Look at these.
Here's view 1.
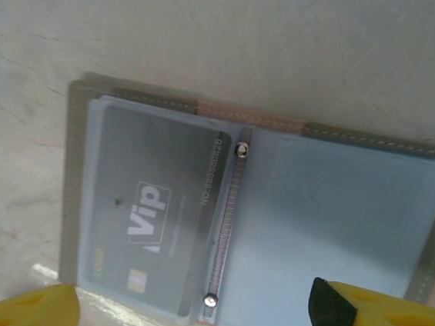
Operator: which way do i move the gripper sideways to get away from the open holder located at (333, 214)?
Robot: left
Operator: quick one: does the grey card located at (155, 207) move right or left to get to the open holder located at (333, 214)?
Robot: right
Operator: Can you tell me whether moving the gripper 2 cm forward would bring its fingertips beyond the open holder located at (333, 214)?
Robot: No.
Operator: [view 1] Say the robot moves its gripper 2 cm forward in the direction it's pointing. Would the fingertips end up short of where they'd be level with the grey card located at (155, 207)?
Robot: Yes.
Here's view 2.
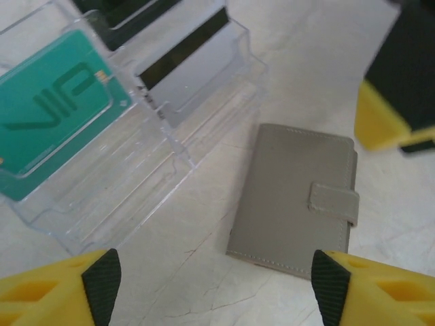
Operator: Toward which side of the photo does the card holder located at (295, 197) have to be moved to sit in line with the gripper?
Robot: left
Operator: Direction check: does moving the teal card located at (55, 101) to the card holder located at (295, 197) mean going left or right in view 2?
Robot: right
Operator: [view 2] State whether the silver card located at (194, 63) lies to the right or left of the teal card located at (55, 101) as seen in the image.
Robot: right
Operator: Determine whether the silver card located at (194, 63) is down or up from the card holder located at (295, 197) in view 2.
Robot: up
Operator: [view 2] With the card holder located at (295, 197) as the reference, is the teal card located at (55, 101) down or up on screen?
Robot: up
